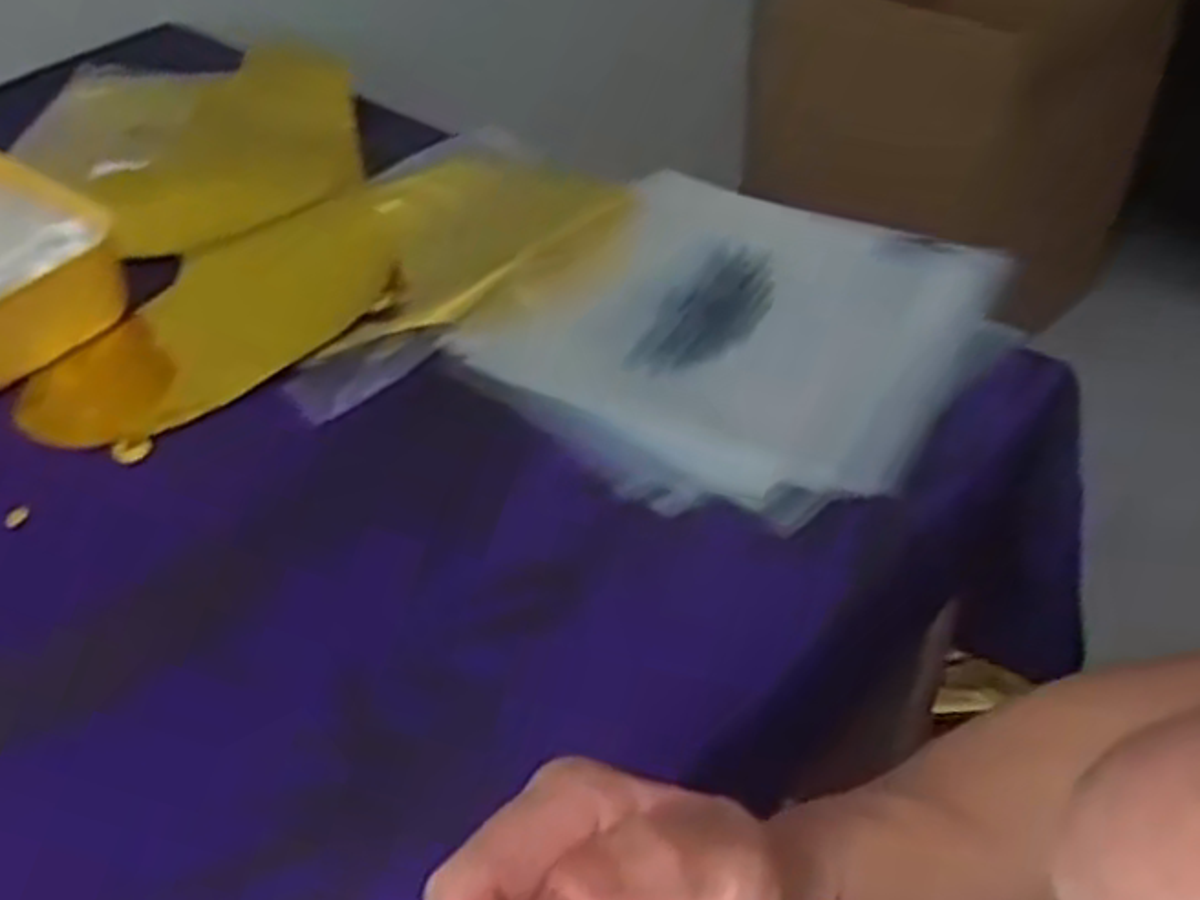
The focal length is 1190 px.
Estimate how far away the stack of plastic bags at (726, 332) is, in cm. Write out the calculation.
Edges: (447, 335), (918, 452)
Actual size ≈ 26.0 cm
Size in the image = √((918 - 447)² + (452 - 335)²) = 485 px
Distance = focal length · actual size / size in the image = 1190 · 26.0 / 485 = 63.8 cm
